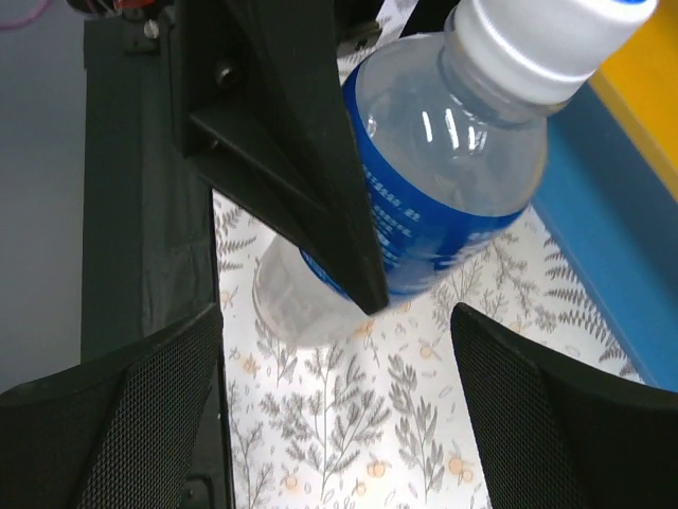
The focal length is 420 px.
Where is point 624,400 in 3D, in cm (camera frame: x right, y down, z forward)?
(4.5, 2.2, 6.5)

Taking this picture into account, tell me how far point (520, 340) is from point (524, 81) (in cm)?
6.1

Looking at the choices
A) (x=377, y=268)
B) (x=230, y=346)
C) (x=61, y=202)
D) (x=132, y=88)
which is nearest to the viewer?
(x=377, y=268)

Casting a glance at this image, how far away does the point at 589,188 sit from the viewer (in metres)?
0.363

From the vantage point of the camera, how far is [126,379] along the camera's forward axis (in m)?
0.084

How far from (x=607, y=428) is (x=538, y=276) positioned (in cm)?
32.2

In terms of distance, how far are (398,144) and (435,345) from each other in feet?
0.893

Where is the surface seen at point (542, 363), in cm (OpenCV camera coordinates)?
(4.4, 2.3, 9.0)

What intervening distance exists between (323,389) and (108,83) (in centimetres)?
37.2

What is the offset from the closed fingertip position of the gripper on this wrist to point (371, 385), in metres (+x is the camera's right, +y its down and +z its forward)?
(0.027, 0.084, 0.191)

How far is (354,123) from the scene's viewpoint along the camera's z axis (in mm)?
105

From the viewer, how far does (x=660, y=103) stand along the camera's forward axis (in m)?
0.233

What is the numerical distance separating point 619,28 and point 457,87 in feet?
0.102

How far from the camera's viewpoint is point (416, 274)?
0.415 ft

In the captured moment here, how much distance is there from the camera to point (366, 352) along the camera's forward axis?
347mm

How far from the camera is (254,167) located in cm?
11.6

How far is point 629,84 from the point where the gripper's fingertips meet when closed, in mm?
225

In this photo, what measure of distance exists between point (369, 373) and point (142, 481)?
10.42 inches

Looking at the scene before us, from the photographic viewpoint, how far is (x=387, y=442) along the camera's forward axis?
1.078 ft

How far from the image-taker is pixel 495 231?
11.3cm

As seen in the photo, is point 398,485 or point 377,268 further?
point 398,485

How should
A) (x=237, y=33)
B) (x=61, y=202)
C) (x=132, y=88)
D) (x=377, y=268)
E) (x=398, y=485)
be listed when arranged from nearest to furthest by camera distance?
(x=237, y=33) < (x=377, y=268) < (x=398, y=485) < (x=61, y=202) < (x=132, y=88)

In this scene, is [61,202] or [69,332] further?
[61,202]

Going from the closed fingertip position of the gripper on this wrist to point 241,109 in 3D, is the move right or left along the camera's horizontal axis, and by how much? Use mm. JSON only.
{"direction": "left", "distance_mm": 27}

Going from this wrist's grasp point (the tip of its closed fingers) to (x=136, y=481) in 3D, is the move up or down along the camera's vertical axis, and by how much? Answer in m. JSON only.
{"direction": "down", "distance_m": 0.028}

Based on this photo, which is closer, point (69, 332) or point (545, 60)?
point (545, 60)

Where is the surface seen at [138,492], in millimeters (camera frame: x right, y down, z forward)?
(-43, 50, 88)
